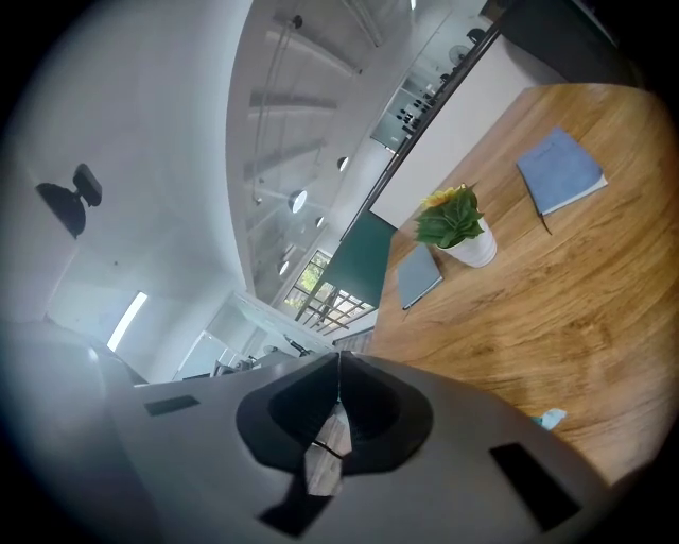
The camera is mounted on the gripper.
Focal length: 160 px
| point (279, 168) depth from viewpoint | 3.30 m |
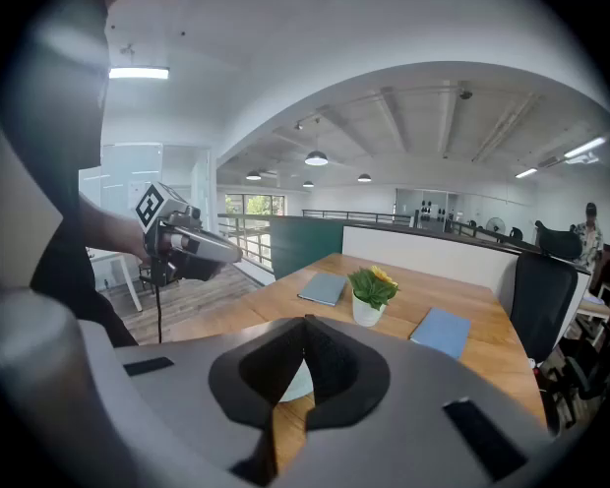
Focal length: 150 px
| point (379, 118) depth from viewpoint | 2.66 m |
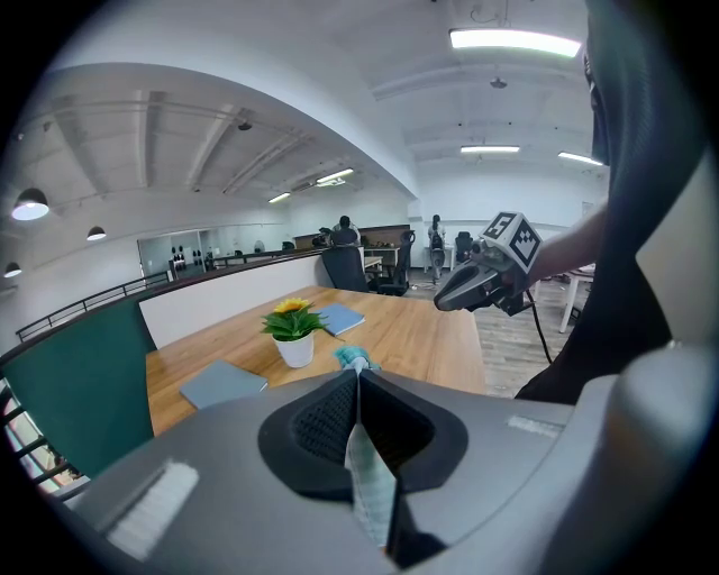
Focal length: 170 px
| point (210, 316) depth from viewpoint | 0.63 m |
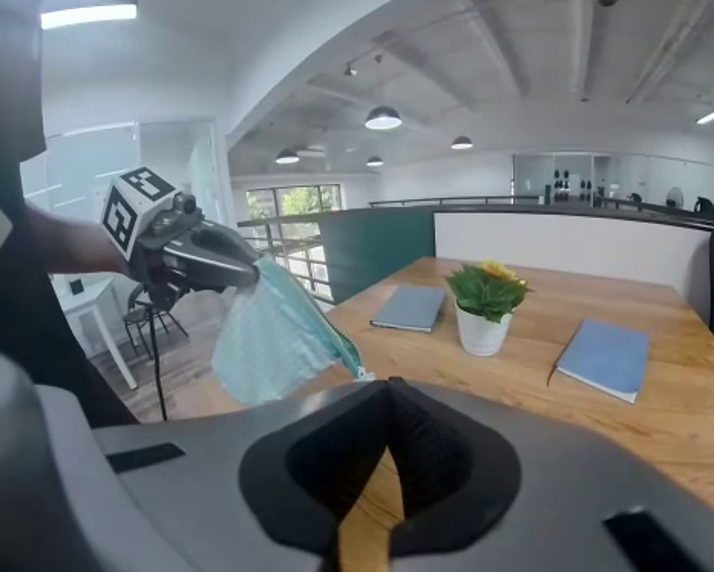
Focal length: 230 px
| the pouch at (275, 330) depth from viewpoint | 0.25 m |
